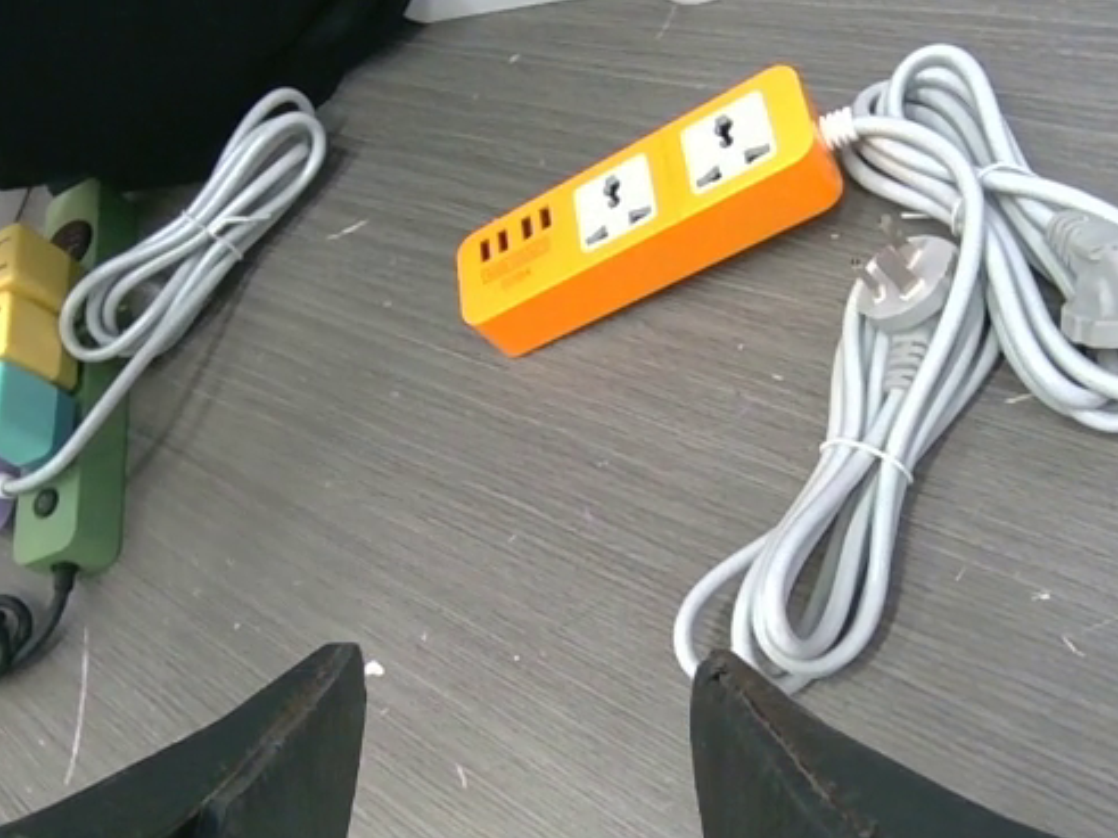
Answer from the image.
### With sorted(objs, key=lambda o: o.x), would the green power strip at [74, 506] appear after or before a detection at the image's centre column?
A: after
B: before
B: before

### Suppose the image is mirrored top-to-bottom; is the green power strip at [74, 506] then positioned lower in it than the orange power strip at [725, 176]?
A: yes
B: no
B: no

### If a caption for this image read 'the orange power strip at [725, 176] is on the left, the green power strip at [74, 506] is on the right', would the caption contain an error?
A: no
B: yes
B: yes

